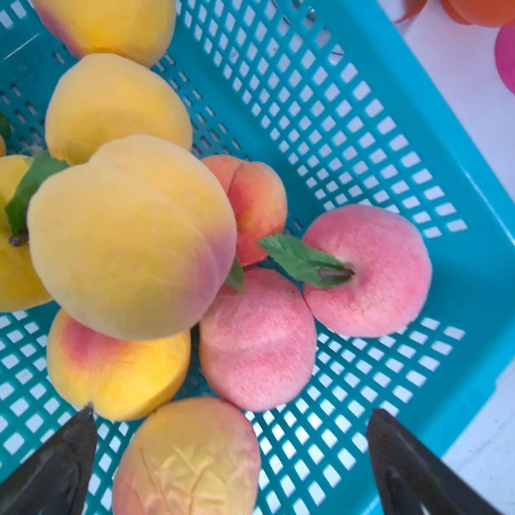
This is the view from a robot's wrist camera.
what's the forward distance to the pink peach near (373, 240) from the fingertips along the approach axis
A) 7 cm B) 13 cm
A)
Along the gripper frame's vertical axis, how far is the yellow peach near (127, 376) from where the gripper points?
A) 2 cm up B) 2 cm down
B)
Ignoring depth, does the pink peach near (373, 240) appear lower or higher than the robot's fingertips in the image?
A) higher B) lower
A)
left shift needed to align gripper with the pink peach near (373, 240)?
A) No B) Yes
A)
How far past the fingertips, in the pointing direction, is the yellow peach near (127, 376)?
4 cm
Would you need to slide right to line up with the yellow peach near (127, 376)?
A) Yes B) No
B)
